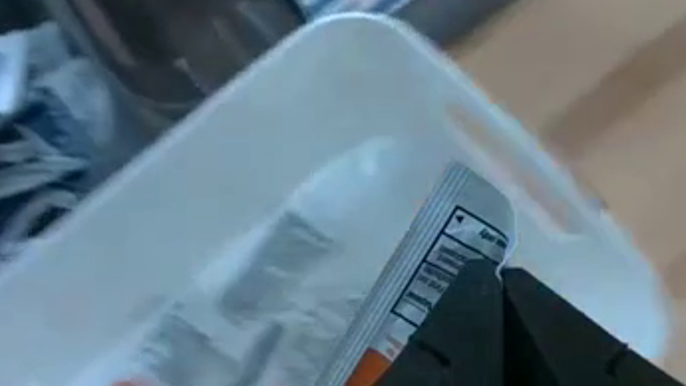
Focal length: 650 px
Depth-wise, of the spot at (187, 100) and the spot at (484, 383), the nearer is the spot at (484, 383).
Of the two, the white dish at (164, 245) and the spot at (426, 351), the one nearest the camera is the spot at (426, 351).
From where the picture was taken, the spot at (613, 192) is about 10 inches away.
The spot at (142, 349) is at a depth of 10 inches.
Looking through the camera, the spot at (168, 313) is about 10 inches away.
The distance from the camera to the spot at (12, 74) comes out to 10 inches.
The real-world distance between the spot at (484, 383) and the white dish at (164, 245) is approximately 7 inches.
